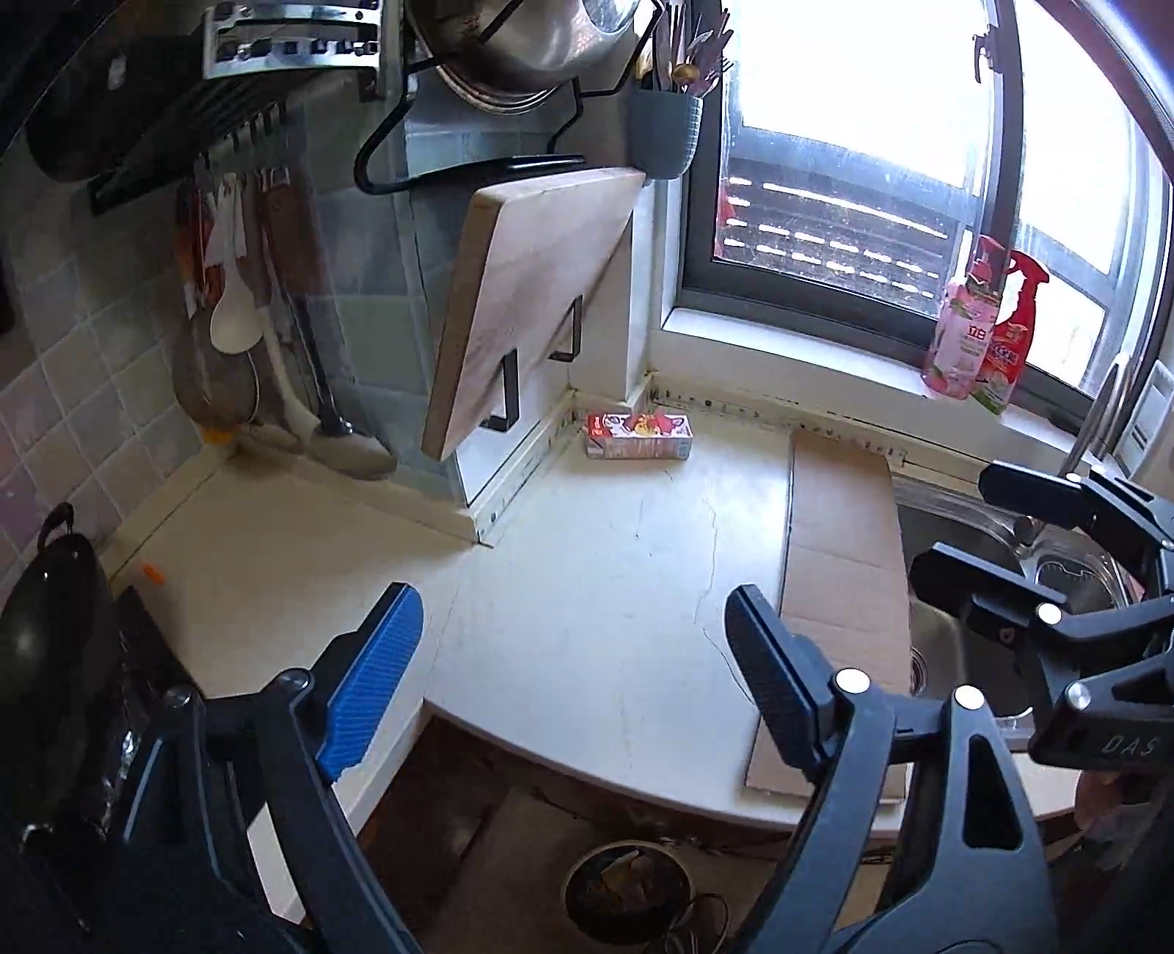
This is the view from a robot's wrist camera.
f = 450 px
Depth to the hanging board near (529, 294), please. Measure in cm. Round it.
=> 34 centimetres
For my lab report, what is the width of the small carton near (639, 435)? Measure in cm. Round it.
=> 7 centimetres
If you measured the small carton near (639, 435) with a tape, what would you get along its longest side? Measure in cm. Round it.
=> 15 centimetres
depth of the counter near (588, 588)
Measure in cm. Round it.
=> 48 centimetres
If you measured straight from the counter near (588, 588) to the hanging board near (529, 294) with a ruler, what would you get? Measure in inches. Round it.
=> 12 inches
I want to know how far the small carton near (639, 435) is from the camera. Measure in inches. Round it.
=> 25 inches
